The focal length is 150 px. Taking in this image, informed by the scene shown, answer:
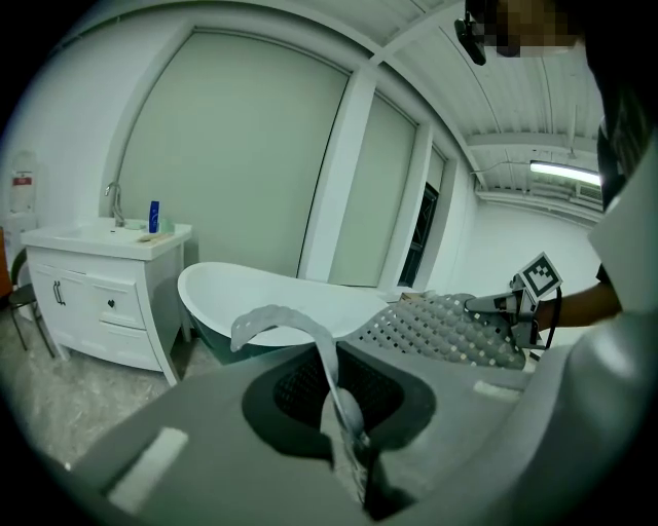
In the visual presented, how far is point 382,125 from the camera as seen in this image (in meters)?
1.123

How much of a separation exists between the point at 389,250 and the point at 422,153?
1126mm

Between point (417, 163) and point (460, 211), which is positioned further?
point (460, 211)

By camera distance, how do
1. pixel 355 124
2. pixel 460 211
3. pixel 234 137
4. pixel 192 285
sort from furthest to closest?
pixel 460 211
pixel 355 124
pixel 234 137
pixel 192 285

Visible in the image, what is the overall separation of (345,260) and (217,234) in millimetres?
1041

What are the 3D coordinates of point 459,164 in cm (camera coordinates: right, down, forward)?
(173.2, -135.0, 152.3)

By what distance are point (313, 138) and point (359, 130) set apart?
1.195ft

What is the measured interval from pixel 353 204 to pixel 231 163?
3.120 ft

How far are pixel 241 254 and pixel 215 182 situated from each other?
50.8cm

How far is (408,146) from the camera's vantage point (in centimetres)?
133.5

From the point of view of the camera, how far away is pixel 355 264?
1.477 meters

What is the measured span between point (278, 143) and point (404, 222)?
135.3 cm

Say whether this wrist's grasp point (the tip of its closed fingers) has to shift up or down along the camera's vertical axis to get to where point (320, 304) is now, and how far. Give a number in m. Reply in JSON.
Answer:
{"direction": "down", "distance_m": 0.222}

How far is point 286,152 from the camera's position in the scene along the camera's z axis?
2.963 ft

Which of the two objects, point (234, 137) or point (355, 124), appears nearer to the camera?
point (234, 137)

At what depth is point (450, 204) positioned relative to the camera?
5.396ft

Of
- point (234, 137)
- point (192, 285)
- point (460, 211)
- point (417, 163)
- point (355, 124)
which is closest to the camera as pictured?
point (192, 285)

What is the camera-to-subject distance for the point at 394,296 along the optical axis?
1.643m

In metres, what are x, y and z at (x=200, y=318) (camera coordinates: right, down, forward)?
(-0.350, 0.148, 0.335)

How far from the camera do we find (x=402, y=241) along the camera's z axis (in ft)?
5.028

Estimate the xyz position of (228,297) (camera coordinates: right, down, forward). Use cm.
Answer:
(-50.0, 16.2, 67.5)

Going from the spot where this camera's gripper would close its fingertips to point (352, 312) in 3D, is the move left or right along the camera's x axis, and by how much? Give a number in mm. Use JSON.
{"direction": "right", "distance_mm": 154}

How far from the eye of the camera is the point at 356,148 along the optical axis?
1.005m

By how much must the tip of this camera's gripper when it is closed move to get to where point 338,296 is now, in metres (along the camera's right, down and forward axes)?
(0.051, 0.180, 1.007)

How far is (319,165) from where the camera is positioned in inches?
41.15

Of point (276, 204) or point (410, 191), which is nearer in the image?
point (276, 204)

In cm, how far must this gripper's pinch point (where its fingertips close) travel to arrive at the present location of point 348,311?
107.7
